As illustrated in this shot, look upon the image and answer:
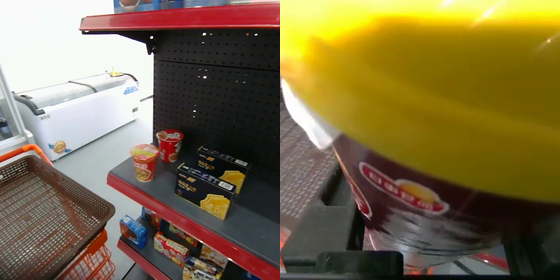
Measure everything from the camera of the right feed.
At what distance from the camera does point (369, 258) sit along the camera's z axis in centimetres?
6.3

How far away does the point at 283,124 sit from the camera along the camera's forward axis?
2.007 feet

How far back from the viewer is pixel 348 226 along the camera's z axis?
0.073 meters

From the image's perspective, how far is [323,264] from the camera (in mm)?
62

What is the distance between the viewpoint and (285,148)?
1.862 feet

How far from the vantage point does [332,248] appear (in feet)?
0.220
